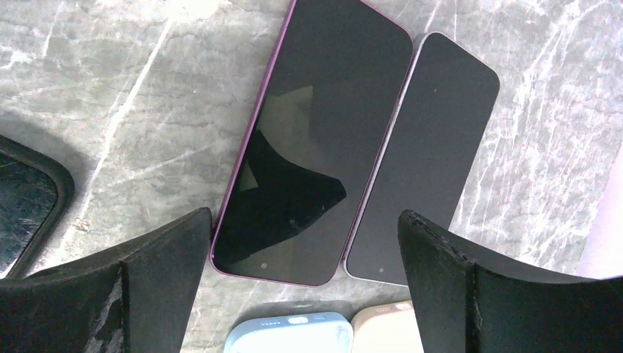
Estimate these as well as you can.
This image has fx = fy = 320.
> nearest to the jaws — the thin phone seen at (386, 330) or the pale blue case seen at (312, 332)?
pale blue case
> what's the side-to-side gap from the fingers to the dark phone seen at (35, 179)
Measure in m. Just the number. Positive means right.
-0.097
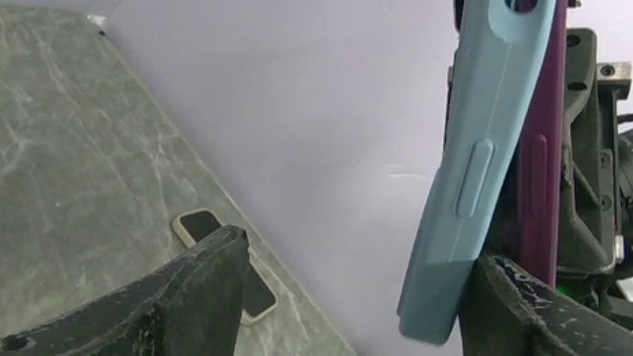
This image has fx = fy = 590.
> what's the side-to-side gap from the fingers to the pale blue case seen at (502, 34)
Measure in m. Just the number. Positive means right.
0.027
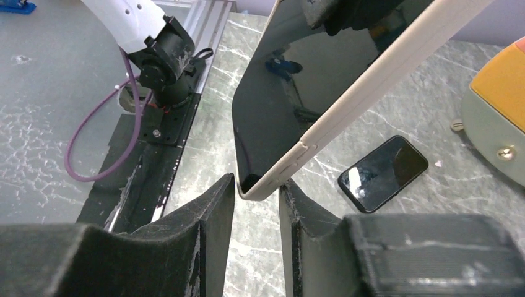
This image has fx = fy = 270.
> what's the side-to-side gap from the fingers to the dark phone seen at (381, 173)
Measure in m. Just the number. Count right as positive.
0.190
